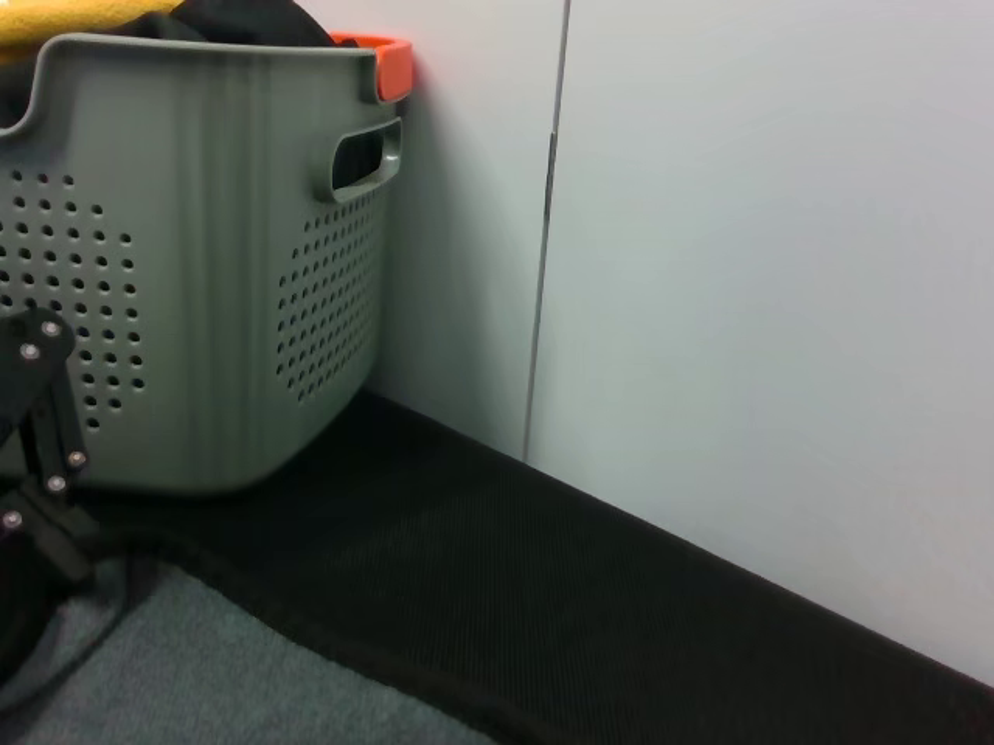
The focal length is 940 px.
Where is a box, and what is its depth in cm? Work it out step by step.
Position in the image: (202, 264)
Endpoints: (187, 493), (207, 43)
Span in pixels = √((207 - 187)² + (493 - 43)²) = 450 px
Actual span ≈ 18.7 cm
Depth = focal length · actual span / span in pixels = 940 · 18.7 / 450 = 39.1 cm
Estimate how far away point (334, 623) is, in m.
0.347
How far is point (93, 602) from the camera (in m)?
0.341
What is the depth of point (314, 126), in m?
0.394
